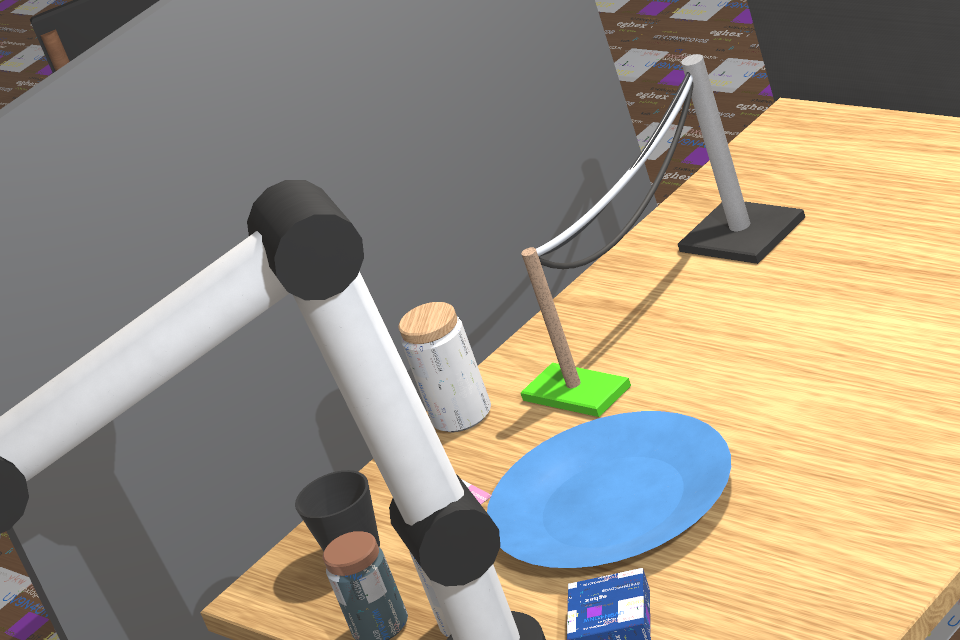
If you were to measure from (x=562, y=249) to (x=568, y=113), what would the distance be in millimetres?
191

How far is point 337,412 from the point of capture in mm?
3233

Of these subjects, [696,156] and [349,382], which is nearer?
[349,382]

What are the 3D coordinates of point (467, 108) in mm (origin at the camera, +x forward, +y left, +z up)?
(3322, 17, 282)

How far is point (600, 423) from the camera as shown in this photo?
2739mm

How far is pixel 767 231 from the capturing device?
2.995 m

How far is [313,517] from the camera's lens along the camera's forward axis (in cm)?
264.7

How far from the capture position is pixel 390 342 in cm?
225.6

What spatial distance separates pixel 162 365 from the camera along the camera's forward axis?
2.206 meters

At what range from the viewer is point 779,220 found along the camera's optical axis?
3009mm

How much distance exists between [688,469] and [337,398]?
71.6 centimetres

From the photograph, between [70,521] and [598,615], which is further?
[70,521]

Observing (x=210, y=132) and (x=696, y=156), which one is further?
(x=696, y=156)

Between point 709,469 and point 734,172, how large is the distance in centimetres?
50.0

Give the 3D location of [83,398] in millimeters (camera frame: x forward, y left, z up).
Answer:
(2212, 352, -70)

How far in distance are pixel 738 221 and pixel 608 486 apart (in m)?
0.487

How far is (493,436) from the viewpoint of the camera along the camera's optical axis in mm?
2824
